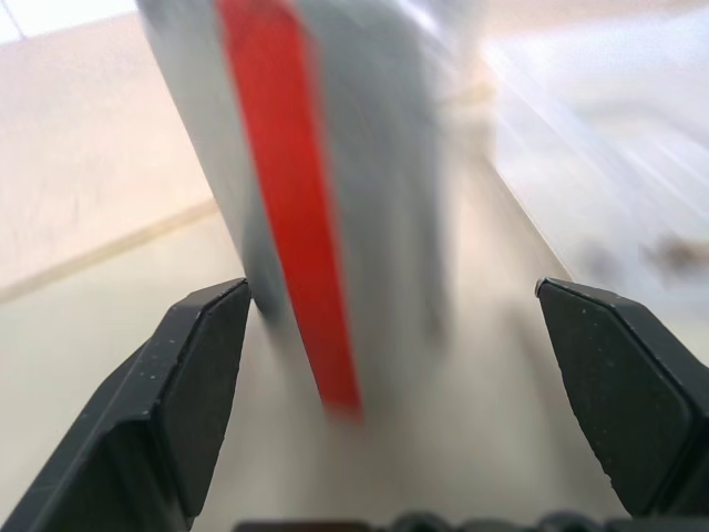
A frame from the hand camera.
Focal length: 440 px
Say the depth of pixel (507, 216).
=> The range from the camera to pixel (507, 216) is 14.6 cm.
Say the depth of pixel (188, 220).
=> The range from the camera to pixel (188, 220) is 16.5 cm.
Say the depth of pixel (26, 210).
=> The range from the camera to pixel (26, 210) is 17.9 cm.
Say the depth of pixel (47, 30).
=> The range from the camera to pixel (47, 30) is 38.1 cm.
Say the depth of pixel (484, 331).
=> The range from the camera to pixel (484, 331) is 11.4 cm.
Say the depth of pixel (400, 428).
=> The range from the camera to pixel (400, 428) is 9.8 cm.
